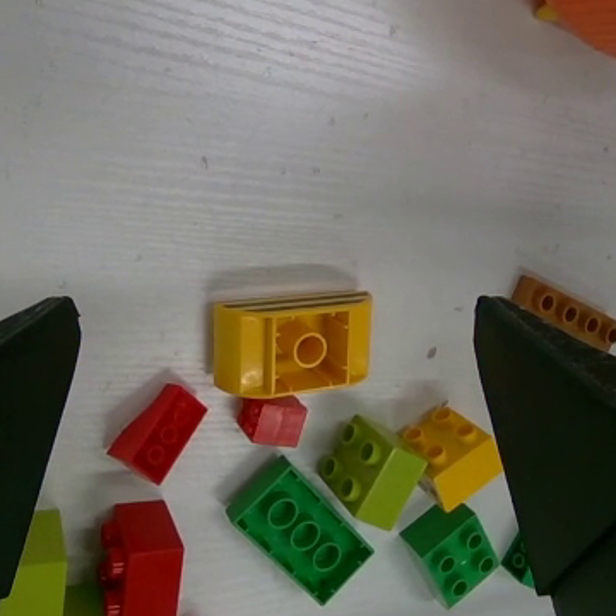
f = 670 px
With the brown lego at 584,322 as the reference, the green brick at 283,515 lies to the left in the picture.
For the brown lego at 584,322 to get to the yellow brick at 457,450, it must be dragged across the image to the left.
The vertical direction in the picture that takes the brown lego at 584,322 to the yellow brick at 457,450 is down.
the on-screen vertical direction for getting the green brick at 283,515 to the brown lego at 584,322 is up
